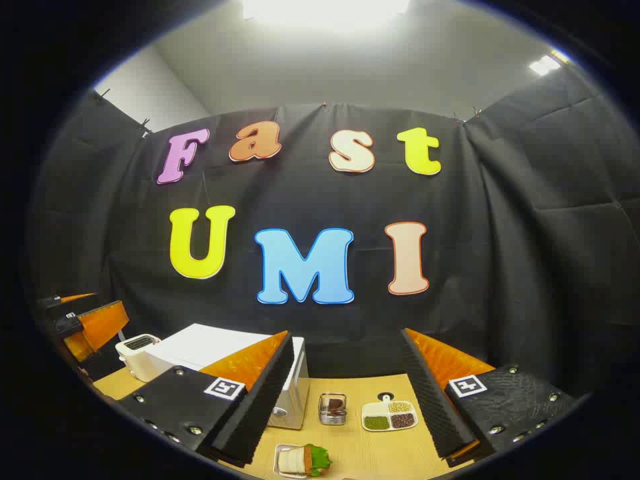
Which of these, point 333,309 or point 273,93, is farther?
point 273,93

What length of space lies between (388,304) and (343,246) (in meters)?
0.288

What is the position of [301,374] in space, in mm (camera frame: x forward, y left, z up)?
(507, 67, -441)

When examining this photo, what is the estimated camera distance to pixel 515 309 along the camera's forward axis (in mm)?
486

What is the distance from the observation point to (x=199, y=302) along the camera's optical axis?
71.9 centimetres

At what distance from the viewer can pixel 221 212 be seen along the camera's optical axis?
75.4 cm

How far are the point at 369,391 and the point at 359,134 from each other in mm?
1127

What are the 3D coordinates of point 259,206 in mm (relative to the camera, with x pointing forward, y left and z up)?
(759, 224, 140)

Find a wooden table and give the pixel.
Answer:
(357,447)

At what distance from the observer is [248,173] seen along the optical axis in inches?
30.41

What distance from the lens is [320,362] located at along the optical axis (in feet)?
2.231

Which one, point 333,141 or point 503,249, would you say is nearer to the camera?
point 503,249

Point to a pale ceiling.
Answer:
[331,67]

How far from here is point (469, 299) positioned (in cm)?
67.7

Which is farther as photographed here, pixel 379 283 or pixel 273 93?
pixel 273 93

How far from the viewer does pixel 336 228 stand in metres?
0.747

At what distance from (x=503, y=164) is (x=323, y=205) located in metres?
0.771

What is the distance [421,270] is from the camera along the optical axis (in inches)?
28.38

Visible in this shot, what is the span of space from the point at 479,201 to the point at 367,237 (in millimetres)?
535
